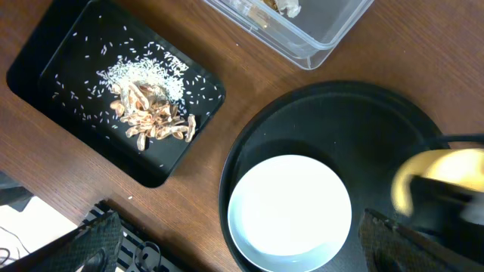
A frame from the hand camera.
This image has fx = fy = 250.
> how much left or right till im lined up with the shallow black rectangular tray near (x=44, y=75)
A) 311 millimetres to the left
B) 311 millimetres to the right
A
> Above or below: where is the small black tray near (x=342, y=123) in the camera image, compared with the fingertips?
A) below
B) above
B
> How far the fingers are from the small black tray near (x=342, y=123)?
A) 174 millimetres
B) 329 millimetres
B
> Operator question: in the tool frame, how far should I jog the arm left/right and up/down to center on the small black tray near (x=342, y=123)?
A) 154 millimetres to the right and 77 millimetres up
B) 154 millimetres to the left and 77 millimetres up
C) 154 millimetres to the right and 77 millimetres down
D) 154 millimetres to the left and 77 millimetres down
C
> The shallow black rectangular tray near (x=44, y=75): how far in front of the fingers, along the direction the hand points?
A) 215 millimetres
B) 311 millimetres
B
